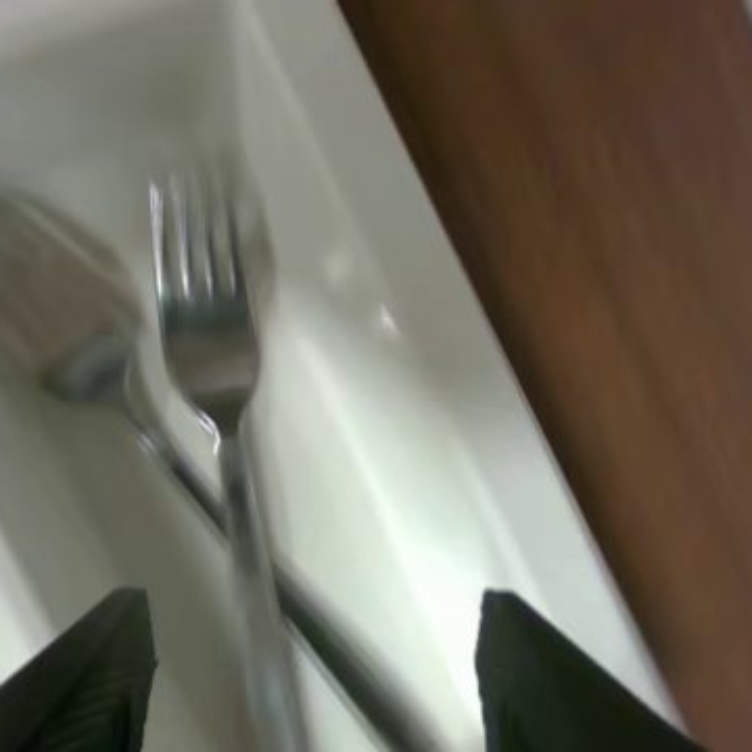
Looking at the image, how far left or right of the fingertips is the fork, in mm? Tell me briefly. Just about 28 millimetres to the left.
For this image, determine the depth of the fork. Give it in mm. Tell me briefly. About 189 millimetres.
